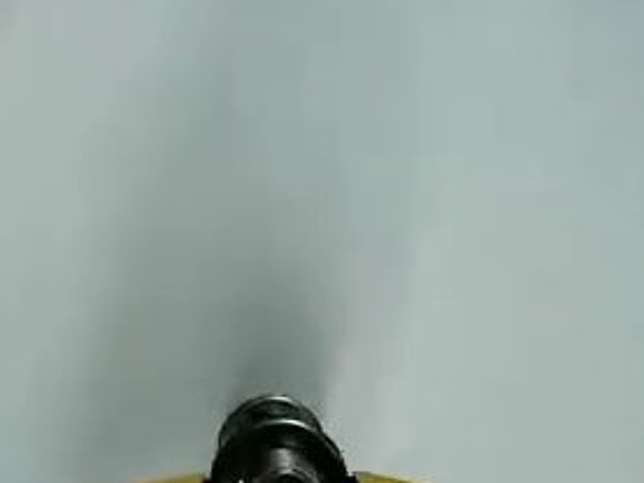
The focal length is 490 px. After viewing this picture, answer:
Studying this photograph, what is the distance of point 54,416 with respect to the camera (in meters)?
0.157

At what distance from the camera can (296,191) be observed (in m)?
0.185

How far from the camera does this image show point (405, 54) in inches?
7.99

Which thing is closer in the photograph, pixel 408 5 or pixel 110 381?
pixel 110 381

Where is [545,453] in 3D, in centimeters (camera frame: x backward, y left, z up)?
(-18.3, -9.9, -8.9)

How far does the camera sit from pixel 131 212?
175 millimetres

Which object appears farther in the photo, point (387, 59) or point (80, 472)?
point (387, 59)

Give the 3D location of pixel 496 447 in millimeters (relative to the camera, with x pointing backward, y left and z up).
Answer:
(-180, -74, -82)

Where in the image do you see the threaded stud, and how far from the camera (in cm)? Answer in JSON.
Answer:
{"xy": [277, 470], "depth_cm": 11.9}

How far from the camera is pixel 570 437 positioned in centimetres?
18.6

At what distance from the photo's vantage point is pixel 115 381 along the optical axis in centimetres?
16.3

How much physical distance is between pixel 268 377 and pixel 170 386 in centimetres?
3.6

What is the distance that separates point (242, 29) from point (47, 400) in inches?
6.75

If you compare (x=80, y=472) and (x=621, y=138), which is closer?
(x=80, y=472)

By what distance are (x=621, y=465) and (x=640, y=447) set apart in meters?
0.015

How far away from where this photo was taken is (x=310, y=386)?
17.4 cm

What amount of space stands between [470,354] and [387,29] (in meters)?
0.142

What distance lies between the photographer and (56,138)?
6.89 inches
